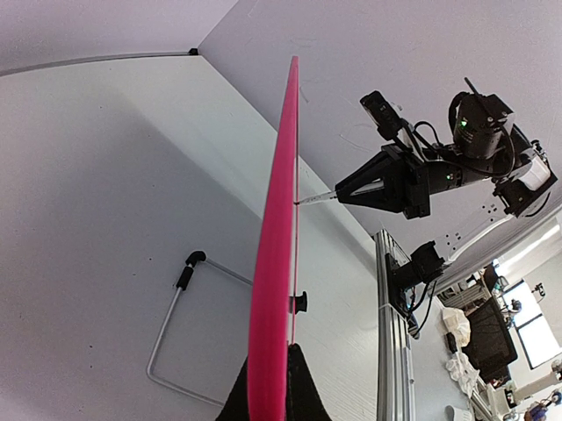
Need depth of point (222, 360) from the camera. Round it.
11 inches
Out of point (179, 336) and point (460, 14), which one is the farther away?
Point (460, 14)
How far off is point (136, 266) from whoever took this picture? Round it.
10 inches
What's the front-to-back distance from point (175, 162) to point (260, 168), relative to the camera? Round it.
7 inches
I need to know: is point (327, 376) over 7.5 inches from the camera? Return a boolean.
True
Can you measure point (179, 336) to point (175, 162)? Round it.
9 inches
